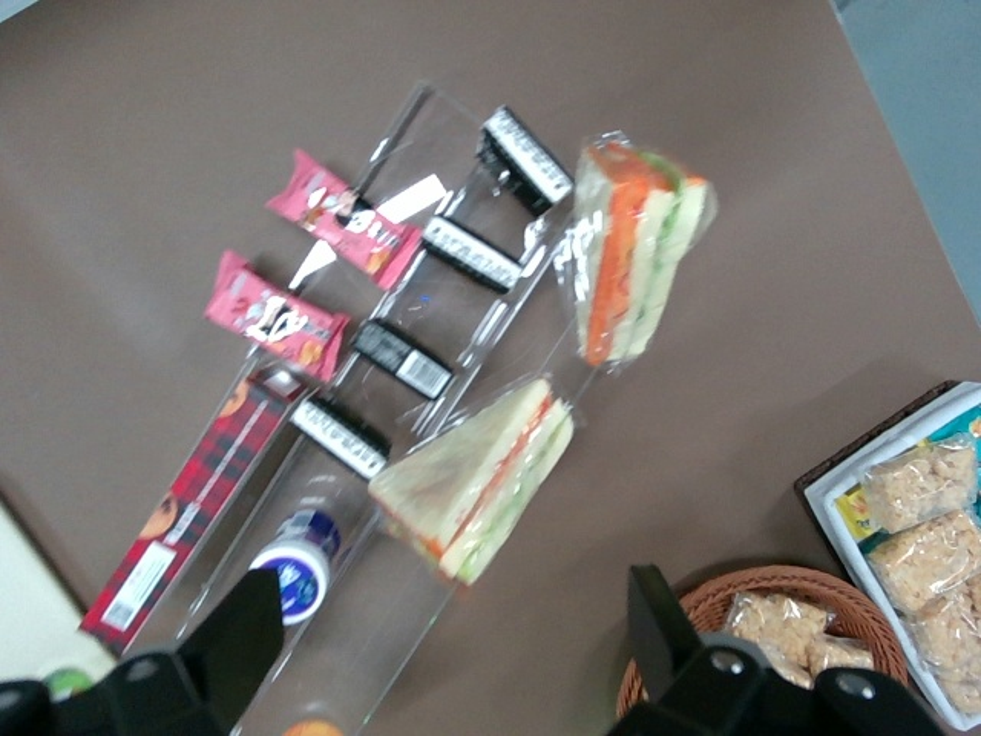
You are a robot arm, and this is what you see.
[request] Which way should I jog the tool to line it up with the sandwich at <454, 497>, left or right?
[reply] Left
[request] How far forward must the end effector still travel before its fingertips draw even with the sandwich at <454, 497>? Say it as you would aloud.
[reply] Seventeen centimetres
